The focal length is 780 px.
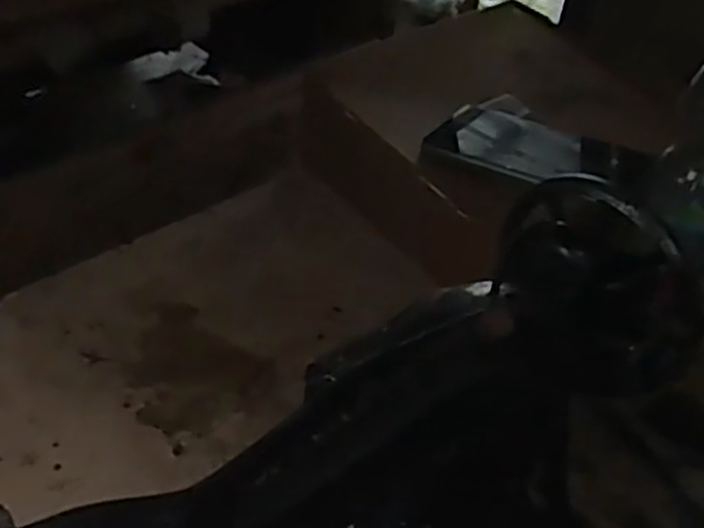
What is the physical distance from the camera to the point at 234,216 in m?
0.687

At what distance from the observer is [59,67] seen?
64.2cm

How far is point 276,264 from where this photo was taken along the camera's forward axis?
2.108ft

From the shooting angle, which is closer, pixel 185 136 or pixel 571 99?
pixel 571 99

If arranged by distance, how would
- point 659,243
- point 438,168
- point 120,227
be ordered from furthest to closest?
point 120,227
point 438,168
point 659,243

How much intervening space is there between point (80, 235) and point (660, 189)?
0.520m

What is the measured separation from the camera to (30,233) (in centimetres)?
72.7

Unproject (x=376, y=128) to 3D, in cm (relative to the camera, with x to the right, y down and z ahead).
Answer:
(2.0, -10.6, 62.8)

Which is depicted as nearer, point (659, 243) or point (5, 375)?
point (659, 243)

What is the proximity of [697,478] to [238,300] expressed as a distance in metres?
0.356

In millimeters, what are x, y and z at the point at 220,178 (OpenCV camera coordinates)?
(-136, -88, 844)

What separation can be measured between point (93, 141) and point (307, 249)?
22.7cm

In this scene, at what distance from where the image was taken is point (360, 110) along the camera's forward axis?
63.5 centimetres

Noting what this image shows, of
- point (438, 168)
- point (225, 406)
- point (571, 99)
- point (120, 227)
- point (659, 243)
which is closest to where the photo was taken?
point (659, 243)

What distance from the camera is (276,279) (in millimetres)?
629

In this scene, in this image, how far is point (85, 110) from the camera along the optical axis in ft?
2.327

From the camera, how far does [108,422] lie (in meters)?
0.528

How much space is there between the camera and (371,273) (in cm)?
63.0

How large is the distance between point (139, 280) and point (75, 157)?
0.550 ft

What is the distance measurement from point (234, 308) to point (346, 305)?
8.6 cm

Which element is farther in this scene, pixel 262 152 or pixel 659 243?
pixel 262 152

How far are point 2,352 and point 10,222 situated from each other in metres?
0.187

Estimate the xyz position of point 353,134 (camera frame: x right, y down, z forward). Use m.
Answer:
(0.002, -0.103, 0.639)
